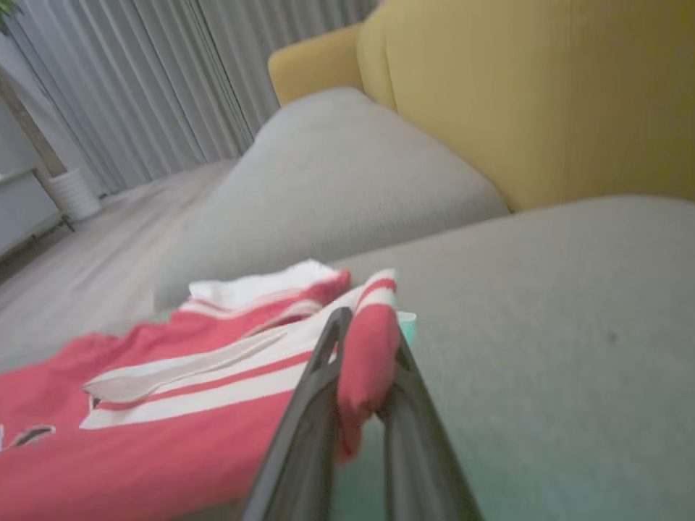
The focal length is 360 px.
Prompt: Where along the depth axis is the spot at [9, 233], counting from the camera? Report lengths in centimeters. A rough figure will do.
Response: 217

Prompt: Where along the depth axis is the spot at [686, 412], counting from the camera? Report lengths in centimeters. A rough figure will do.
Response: 14

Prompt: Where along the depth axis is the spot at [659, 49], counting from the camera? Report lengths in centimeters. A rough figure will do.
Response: 37

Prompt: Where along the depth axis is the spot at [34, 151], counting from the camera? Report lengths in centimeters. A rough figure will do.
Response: 290

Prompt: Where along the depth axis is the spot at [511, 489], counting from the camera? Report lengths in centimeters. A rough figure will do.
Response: 13

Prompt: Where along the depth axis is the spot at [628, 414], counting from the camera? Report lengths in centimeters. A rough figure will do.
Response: 15

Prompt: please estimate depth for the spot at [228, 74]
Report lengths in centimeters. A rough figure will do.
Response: 324

